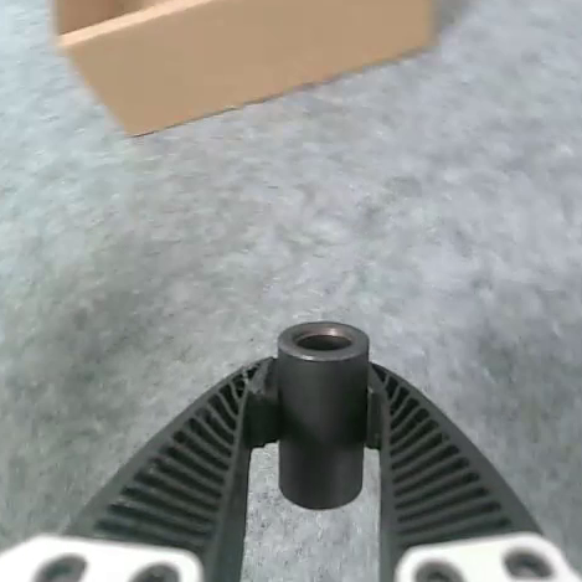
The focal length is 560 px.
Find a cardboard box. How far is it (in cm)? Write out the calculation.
Location: (170, 55)
Opposite edges: (73, 60), (379, 60)
Size in the image = 379 - 73 = 306 px
Actual size ≈ 16.1 cm
Depth = focal length * actual size / size in the image = 560 * 16.1 / 306 = 29.5 cm
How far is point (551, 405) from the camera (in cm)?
22.3
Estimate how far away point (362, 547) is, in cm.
21.1
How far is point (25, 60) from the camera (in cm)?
38.6
